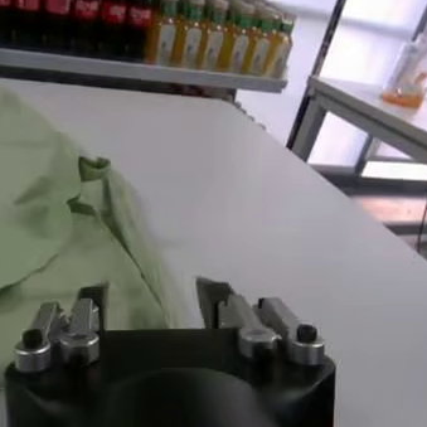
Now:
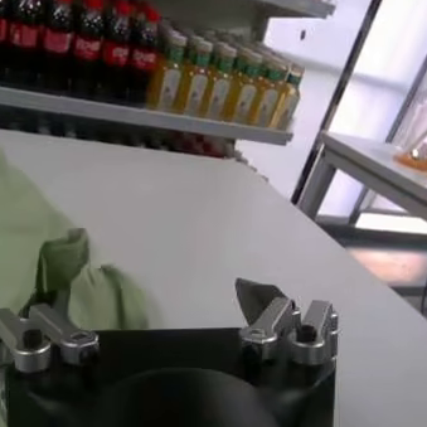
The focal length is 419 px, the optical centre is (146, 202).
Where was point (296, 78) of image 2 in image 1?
[288, 27]
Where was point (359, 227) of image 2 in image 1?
[365, 176]
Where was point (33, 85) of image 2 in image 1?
[39, 46]
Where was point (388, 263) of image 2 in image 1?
[393, 209]
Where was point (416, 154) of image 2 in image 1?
[400, 91]
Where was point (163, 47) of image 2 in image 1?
[157, 3]
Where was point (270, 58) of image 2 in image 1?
[262, 8]
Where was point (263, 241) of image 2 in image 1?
[233, 156]
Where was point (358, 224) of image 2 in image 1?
[364, 173]
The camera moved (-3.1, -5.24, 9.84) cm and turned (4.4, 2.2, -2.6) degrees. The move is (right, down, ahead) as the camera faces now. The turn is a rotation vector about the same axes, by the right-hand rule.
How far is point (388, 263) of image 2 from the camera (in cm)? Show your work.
Same point in image 1: (393, 209)
Lens distortion: small
With the camera's turn undone = (393, 209) rotated by (-4.4, -2.2, 2.6) degrees = (372, 251)
Shift in x = 372 − 388 = -16 px
Pixels from centre = 372 − 146 = 226 px
Depth = (focal length × move right − pixels from centre × move ahead) ÷ shift = (419 × (-3.1) − 226 × 9.84) ÷ (-16) = (-1298.9 − 2223.84) ÷ (-16) = -3522.74 ÷ (-16) = 220.2 cm
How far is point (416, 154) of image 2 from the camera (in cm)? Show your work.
Same point in image 1: (400, 91)
Lens distortion: small
With the camera's turn undone = (400, 91) rotated by (-4.4, -2.2, 2.6) degrees = (379, 138)
Shift in x = 379 − 416 = -37 px
Pixels from centre = 379 − 146 = 233 px
Depth = (focal length × move right − pixels from centre × move ahead) ÷ shift = (419 × (-3.1) − 233 × 9.84) ÷ (-37) = (-1298.9 − 2292.72) ÷ (-37) = -3591.62 ÷ (-37) = 97.1 cm
